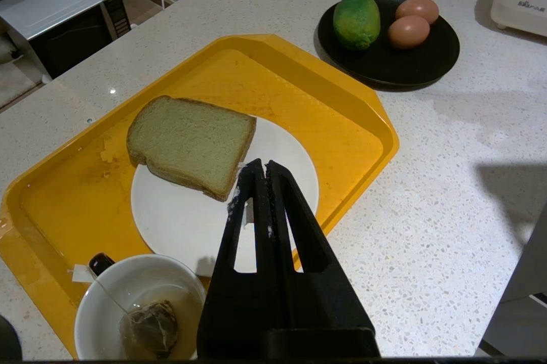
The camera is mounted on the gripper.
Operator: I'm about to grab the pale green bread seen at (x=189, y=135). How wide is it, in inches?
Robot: 5.2 in, roughly.
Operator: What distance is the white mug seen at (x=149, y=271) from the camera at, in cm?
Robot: Around 25.9 cm.
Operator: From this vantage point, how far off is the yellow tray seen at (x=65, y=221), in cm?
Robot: 36.5 cm or so.
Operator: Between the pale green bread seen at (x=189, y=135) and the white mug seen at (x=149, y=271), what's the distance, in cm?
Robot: approx 17.6 cm
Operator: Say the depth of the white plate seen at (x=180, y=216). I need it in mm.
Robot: Approximately 354 mm.
